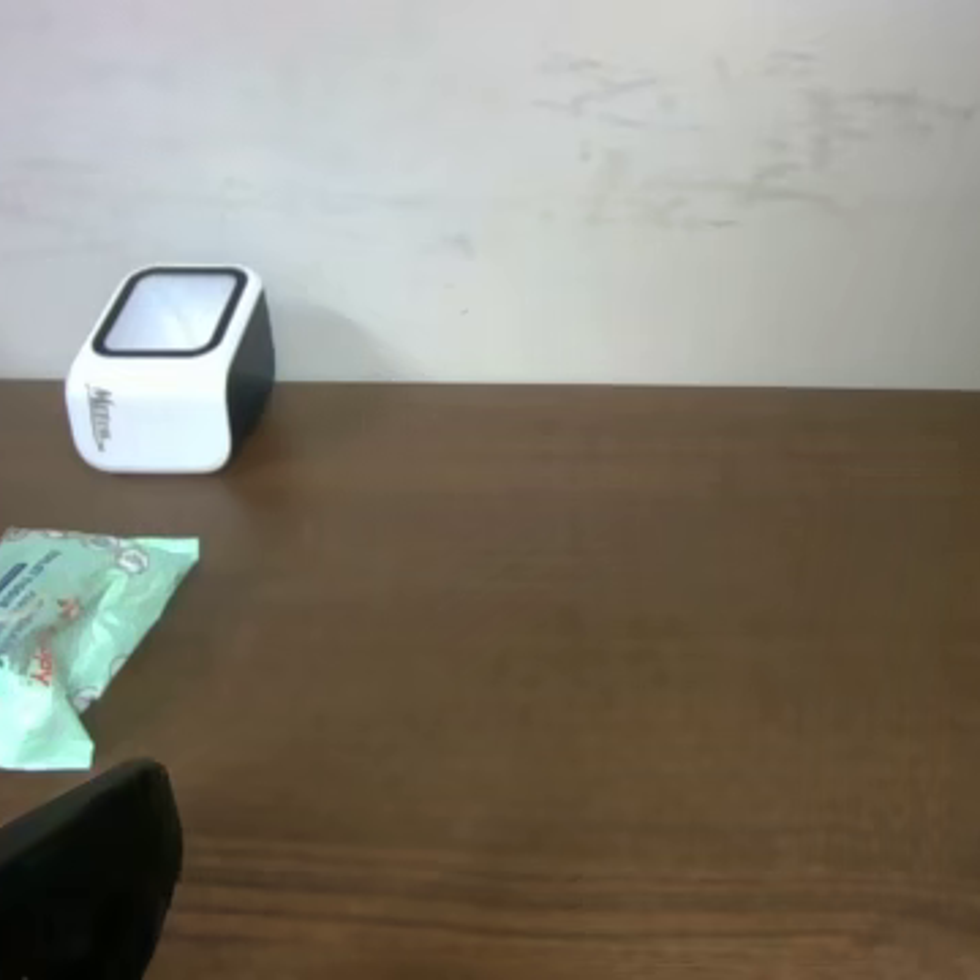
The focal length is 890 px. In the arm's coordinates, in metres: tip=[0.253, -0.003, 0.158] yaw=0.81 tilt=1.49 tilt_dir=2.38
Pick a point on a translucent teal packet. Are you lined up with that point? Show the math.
Translucent teal packet: pixel (28, 643)
Going straight down, the gripper lands: below the image
Offset right in the image ≈ -0.208 m
Offset up in the image ≈ 0.181 m
Image right, in the arm's axes = (cos(yaw), sin(yaw)) = (cos(0.81), sin(0.81)) = (0.689, 0.724)
Image up, in the arm's axes = (-sin(yaw), cos(yaw)) = (-0.724, 0.689)
Move = offset right * image right + offset up * image up = -0.208 * (0.689, 0.724) + 0.181 * (-0.724, 0.689) = (-0.274, -0.026) m
Goal = tip + move = (0.253, -0.003) + (-0.274, -0.026) = (-0.021, -0.029) m
Distance to move = sqrt((-0.274)^2 + (-0.026)^2) = 0.275 m
Lined up (within 0.02 m)? 0.275 >= 0.02, so no
